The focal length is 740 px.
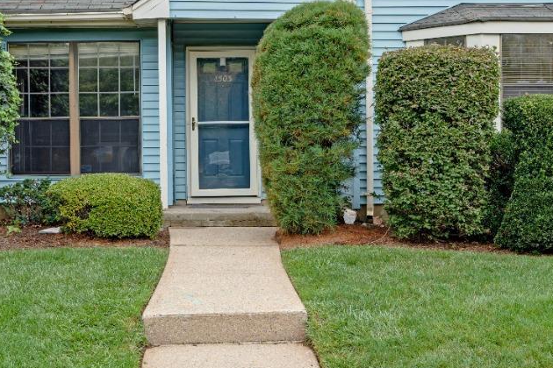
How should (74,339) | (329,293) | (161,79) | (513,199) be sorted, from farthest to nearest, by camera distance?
(161,79), (513,199), (329,293), (74,339)

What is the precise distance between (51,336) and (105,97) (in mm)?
5899

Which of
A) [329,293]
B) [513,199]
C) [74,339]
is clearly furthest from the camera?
[513,199]

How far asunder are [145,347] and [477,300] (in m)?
2.30

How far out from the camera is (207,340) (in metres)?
4.78

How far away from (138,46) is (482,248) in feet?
17.0

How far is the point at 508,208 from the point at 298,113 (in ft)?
7.28

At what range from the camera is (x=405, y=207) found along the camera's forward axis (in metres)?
7.43

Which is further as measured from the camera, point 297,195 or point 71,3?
point 71,3

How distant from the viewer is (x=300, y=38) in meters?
7.44

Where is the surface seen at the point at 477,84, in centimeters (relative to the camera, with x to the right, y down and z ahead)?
(194, -98, 731)

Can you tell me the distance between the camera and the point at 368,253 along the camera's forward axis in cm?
682

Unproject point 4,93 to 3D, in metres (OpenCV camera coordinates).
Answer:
(-3.10, -1.04, 8.13)

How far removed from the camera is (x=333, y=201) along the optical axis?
7.71 metres

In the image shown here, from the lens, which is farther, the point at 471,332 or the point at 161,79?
the point at 161,79

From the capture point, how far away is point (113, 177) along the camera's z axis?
809 cm

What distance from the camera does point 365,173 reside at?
9.76 metres

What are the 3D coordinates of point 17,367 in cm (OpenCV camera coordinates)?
(-138, 98, 387)

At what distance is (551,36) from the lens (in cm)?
923

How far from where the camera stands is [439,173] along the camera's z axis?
7.35 meters

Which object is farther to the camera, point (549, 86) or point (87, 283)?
point (549, 86)

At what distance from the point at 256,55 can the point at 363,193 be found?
2435 millimetres

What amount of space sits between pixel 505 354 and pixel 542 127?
3.54 meters
